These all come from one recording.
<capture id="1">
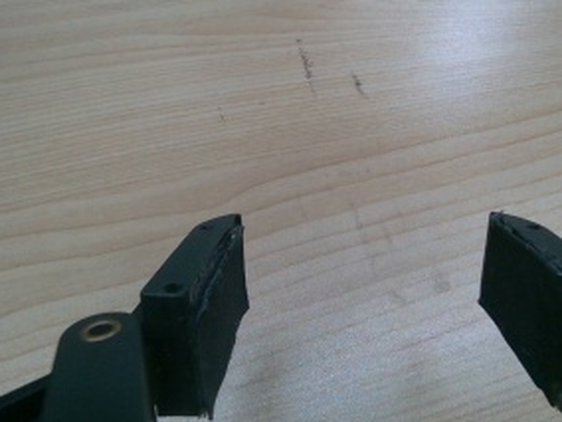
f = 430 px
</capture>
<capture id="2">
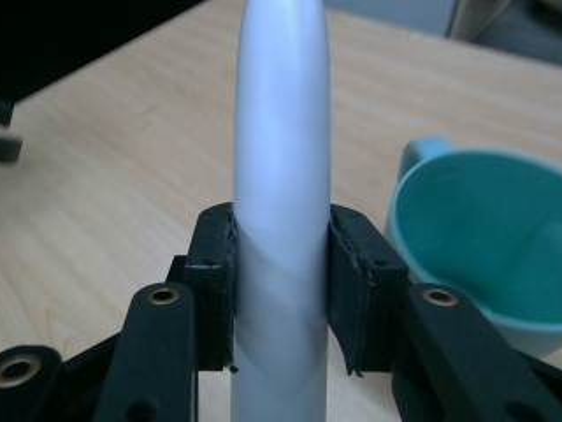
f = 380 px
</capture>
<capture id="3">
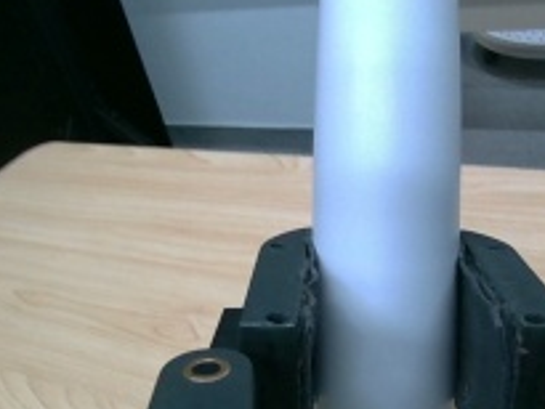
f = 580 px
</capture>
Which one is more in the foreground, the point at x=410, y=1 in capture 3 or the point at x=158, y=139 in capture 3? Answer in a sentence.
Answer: Between the point at x=158, y=139 in capture 3 and the point at x=410, y=1 in capture 3, the nearer to the camera turns out to be the point at x=410, y=1 in capture 3.
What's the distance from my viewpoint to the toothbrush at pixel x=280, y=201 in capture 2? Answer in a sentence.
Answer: The depth of the toothbrush at pixel x=280, y=201 in capture 2 is 88mm.
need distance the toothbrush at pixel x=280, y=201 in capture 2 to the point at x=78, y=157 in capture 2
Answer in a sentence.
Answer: The estimated distance from the point at x=78, y=157 in capture 2 to the toothbrush at pixel x=280, y=201 in capture 2 is 348mm.
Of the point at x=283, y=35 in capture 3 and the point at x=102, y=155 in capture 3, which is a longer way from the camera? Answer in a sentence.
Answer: Out of the point at x=283, y=35 in capture 3 and the point at x=102, y=155 in capture 3, the one further from the camera is the point at x=283, y=35 in capture 3.
